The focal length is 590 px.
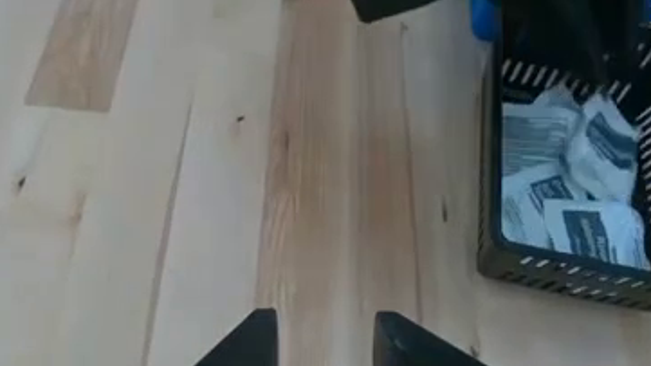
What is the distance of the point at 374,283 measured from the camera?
274mm

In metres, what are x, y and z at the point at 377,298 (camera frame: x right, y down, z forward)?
(0.024, 0.054, 0.270)

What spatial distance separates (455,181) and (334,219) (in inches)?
2.77

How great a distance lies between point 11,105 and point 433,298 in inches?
9.34

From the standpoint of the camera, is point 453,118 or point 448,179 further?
point 453,118

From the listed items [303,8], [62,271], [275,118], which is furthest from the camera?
[303,8]

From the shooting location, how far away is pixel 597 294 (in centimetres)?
27.5

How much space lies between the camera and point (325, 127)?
0.32 metres

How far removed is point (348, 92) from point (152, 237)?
0.458 ft

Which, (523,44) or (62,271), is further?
(523,44)

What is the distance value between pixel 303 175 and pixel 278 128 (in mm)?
32

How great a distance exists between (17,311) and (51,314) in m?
0.01

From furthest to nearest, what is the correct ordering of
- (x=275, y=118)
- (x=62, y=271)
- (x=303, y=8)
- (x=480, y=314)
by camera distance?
1. (x=303, y=8)
2. (x=275, y=118)
3. (x=480, y=314)
4. (x=62, y=271)

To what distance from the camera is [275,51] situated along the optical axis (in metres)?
0.35

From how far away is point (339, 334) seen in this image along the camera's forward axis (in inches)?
10.12

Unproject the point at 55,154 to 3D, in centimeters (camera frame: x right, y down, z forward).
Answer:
(-13.7, -1.5, 28.7)

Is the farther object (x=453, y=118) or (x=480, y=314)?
(x=453, y=118)

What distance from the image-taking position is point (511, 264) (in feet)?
0.84

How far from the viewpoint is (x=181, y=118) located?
31.2 centimetres

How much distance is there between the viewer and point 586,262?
242 millimetres

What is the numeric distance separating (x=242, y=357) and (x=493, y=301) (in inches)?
8.63

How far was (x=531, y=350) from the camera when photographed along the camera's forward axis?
0.27 meters

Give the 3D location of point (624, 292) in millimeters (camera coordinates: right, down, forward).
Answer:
(130, 49, 264)
